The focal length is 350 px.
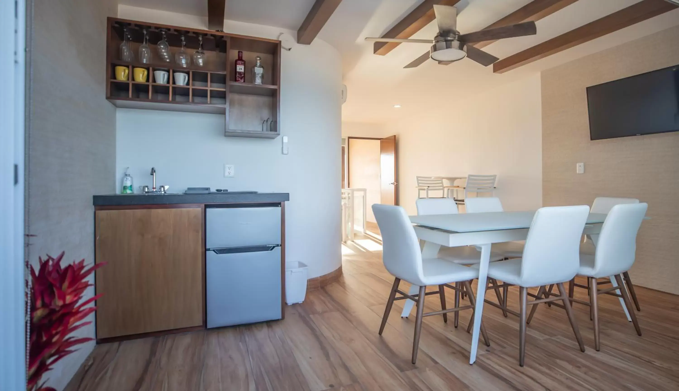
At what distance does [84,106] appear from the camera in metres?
1.89

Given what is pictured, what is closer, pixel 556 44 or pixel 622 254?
pixel 622 254

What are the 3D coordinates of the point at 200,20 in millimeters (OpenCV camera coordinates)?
(-1100, -1388, 2758)

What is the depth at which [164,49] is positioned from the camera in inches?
95.9

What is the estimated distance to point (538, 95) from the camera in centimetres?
424

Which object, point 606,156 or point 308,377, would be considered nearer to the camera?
point 308,377

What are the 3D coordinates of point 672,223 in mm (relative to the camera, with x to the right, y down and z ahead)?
(2863, 242, 3000)

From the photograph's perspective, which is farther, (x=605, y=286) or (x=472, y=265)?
(x=605, y=286)

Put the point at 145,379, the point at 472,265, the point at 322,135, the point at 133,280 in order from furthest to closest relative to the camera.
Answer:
the point at 322,135
the point at 472,265
the point at 133,280
the point at 145,379

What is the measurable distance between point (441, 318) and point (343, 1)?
7.83 feet

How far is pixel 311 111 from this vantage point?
314 centimetres

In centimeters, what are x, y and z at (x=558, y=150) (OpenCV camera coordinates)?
(249, -51, 397)

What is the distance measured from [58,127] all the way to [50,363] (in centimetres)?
124

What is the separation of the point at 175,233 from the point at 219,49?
148 centimetres

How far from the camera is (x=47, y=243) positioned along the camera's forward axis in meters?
1.47

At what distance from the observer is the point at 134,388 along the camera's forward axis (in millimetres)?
1569

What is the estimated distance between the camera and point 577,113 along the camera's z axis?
373 centimetres

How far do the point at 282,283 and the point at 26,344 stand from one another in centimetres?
162

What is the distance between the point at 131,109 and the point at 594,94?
13.5ft

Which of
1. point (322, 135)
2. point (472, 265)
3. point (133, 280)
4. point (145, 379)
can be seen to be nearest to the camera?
point (145, 379)

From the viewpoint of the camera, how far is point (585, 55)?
11.8ft

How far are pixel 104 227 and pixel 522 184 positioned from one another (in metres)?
4.46

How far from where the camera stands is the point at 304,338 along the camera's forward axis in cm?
209
